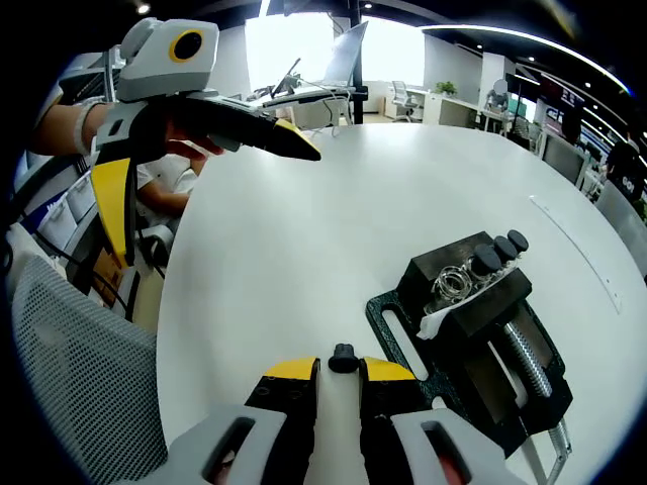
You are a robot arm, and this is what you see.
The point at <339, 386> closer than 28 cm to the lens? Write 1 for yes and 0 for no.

1

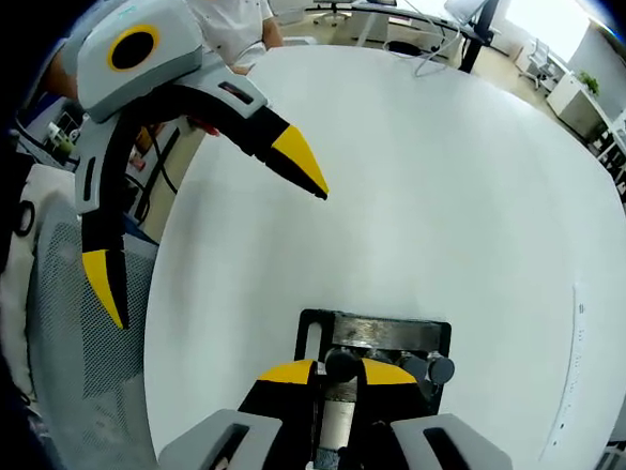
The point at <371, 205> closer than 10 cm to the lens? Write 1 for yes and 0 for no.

0

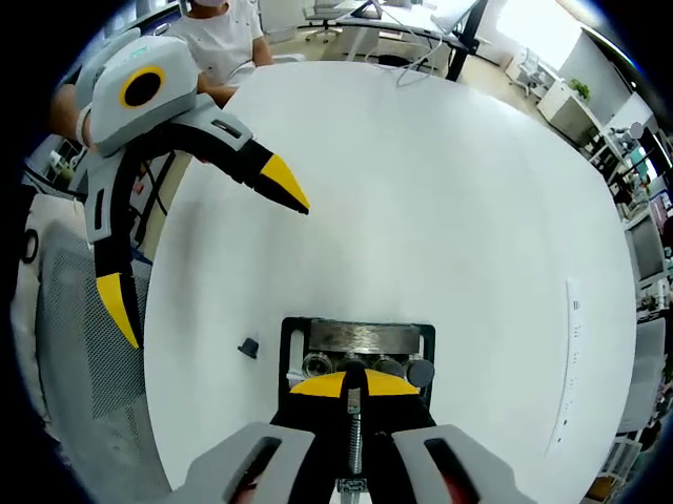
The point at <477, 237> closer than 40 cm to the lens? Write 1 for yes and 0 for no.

1

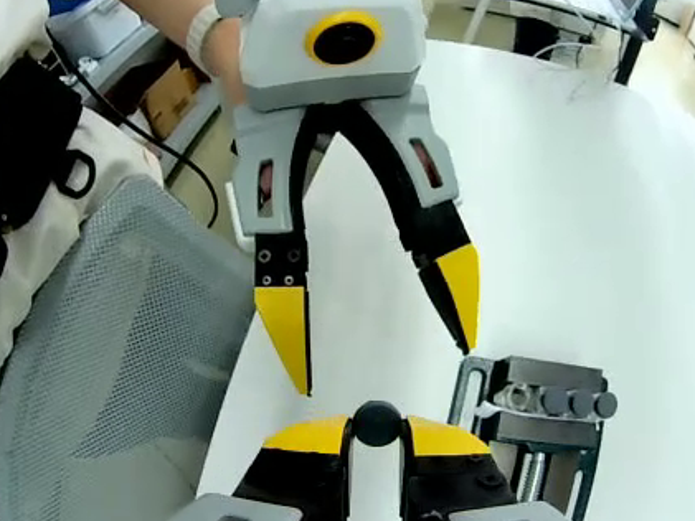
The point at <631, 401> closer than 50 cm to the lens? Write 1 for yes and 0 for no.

1

